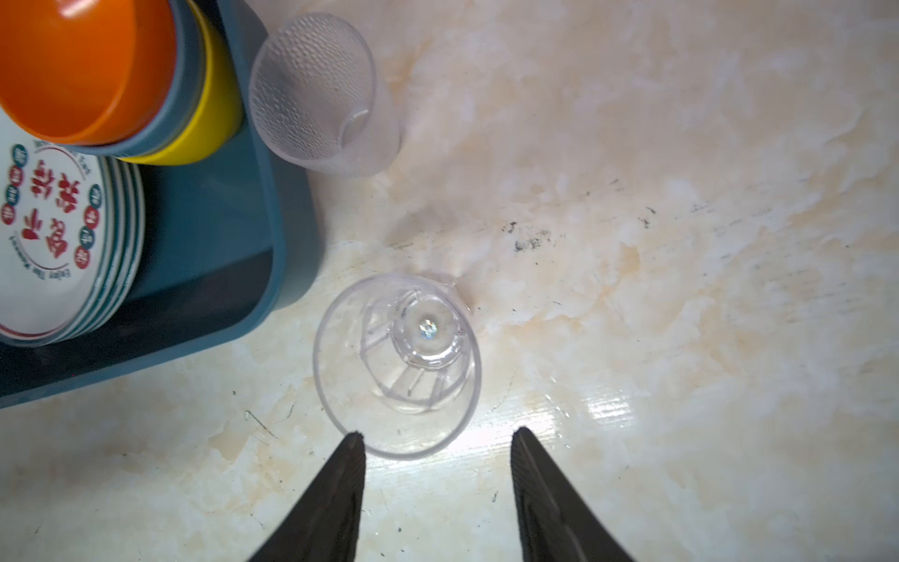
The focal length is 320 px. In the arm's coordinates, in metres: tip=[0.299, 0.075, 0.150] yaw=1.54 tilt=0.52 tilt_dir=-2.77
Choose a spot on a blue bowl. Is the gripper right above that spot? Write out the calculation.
Blue bowl: at (154, 137)
Going straight down, the gripper lands at: (475, 341)
Gap right in the image ~ -0.182 m
Gap up in the image ~ 0.122 m
Image right, in the arm's axes = (cos(yaw), sin(yaw)) = (cos(1.54), sin(1.54)) = (0.031, 1.000)
Image up, in the arm's axes = (-sin(yaw), cos(yaw)) = (-1.000, 0.031)
Move = gap right * image right + gap up * image up = -0.182 * (0.031, 1.000) + 0.122 * (-1.000, 0.031) = (-0.128, -0.178) m
New position = tip + move = (0.299, 0.075) + (-0.128, -0.178) = (0.171, -0.103) m
Length of the move = sqrt((-0.128)**2 + (-0.178)**2) = 0.219 m
Lined up (within 0.02 m)? 0.219 >= 0.02, so no
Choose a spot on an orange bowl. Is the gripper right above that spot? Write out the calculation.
Orange bowl: at (89, 65)
Going straight down, the gripper lands at: (475, 341)
Gap right in the image ~ -0.223 m
Gap up in the image ~ 0.164 m
Image right, in the arm's axes = (cos(yaw), sin(yaw)) = (cos(1.54), sin(1.54)) = (0.031, 1.000)
Image up, in the arm's axes = (-sin(yaw), cos(yaw)) = (-1.000, 0.031)
Move = gap right * image right + gap up * image up = -0.223 * (0.031, 1.000) + 0.164 * (-1.000, 0.031) = (-0.171, -0.218) m
New position = tip + move = (0.299, 0.075) + (-0.171, -0.218) = (0.128, -0.143) m
Length of the move = sqrt((-0.171)**2 + (-0.218)**2) = 0.277 m
Lined up (within 0.02 m)? 0.277 >= 0.02, so no
